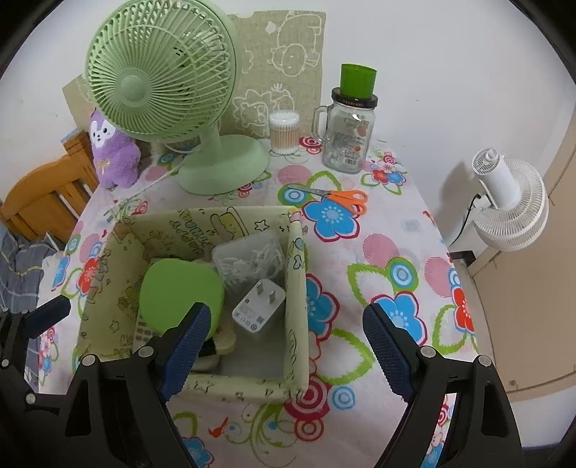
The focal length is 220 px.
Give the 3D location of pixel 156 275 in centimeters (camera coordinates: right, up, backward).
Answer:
(-12.8, -2.9, -19.1)

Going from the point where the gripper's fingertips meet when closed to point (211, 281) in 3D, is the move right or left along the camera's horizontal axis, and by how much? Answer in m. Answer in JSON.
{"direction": "left", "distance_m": 0.067}

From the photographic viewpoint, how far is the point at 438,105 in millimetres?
358

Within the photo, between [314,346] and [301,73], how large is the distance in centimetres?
45.0

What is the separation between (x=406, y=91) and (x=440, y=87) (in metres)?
0.101

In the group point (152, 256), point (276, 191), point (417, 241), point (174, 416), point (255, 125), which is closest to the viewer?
point (174, 416)

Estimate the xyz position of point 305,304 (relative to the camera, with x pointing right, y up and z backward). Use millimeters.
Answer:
(13, -39, -144)

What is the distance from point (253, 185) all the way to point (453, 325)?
363mm

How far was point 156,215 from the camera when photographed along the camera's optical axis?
0.631ft

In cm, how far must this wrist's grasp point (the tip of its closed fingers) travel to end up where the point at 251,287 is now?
7.3

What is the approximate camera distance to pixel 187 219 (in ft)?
0.643

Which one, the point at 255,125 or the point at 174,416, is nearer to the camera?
the point at 174,416

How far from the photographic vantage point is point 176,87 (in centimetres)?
16.0

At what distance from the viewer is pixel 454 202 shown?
0.639 m

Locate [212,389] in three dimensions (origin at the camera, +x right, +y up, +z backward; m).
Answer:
(-0.045, -0.088, -0.110)

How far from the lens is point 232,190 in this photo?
34.6 centimetres

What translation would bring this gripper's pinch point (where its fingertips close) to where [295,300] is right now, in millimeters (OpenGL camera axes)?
(5, 0, -18)

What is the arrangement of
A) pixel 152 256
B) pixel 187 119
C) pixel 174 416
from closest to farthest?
pixel 174 416
pixel 187 119
pixel 152 256

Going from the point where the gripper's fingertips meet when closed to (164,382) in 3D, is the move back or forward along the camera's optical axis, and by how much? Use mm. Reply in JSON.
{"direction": "back", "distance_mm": 69}

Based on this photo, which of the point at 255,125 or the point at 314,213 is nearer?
the point at 314,213

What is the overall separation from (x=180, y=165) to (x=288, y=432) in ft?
1.487

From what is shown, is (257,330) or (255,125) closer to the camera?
(257,330)

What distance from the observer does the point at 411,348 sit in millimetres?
73

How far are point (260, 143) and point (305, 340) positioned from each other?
374 mm

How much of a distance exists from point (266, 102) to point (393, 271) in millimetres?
386

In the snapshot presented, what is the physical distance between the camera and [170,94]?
165 mm

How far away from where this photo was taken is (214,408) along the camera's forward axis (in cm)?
17.7
